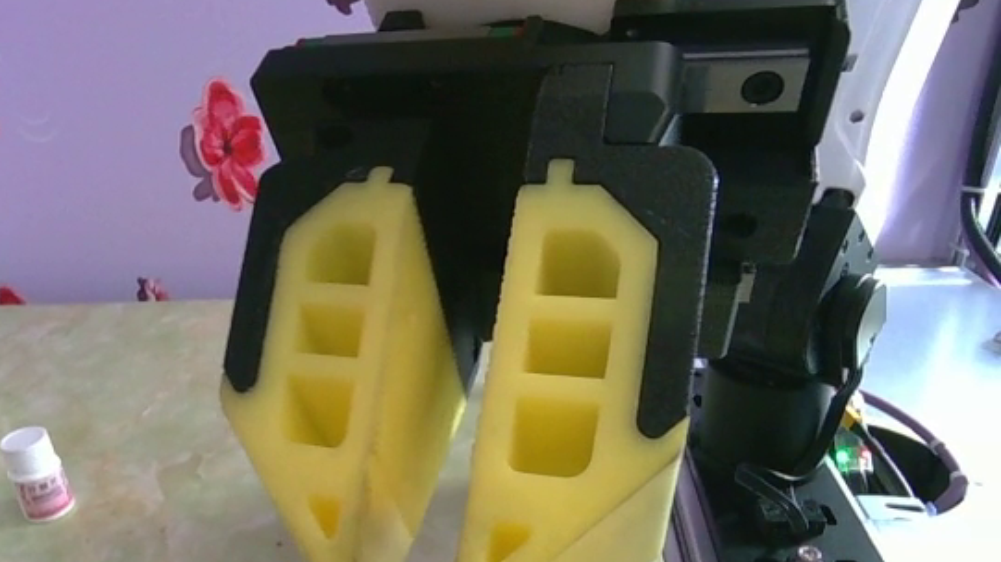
Whats the length of the small white bottle seen at column 32, row 461
Answer:
about 5.6 centimeters
How far off is the small white bottle seen at column 32, row 461 from whoever took this picture?
Answer:
about 40.4 centimeters
